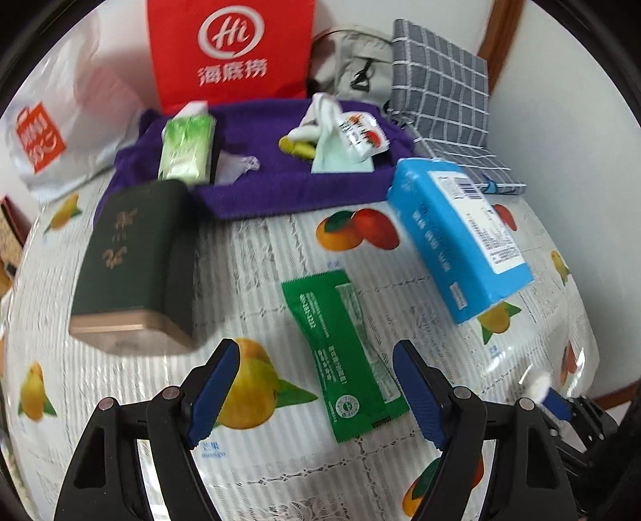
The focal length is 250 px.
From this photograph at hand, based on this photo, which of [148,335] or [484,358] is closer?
[148,335]

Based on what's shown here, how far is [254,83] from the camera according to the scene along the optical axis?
265 mm

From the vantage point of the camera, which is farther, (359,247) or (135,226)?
(359,247)

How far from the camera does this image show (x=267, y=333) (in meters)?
0.172

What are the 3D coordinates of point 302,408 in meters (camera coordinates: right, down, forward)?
(-0.009, 0.087, 0.149)

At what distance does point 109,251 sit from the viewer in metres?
0.118

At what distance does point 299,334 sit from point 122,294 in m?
0.122

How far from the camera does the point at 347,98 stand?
32.1 cm

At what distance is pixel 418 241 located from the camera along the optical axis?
0.721 feet

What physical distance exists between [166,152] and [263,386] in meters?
0.238

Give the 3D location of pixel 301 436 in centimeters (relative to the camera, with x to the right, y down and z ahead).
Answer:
(-1.0, 10.4, 13.9)

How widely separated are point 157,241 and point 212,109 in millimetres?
271

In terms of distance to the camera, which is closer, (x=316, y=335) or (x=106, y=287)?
(x=106, y=287)

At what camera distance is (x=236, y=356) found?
0.343 feet

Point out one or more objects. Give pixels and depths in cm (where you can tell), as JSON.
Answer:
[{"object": "white plastic bag", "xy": [60, 132]}, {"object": "red paper bag", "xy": [230, 52]}, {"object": "purple towel", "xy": [280, 188], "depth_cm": 20.2}, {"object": "grey checked cushion", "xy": [440, 92], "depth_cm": 28.0}, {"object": "green tissue pack", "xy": [186, 148], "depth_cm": 19.6}, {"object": "dark green box", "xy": [134, 261], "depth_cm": 11.7}]

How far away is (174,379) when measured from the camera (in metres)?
0.145

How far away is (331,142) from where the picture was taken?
0.228 meters

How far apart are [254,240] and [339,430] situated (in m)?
0.164
